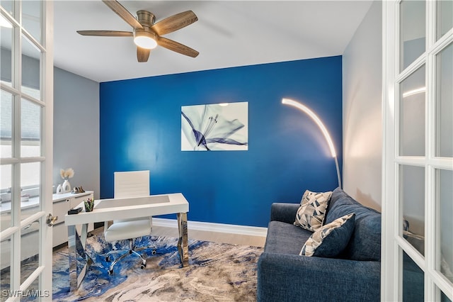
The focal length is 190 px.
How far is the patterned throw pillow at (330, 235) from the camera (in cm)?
122.3
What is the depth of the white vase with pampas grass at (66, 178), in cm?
289.3
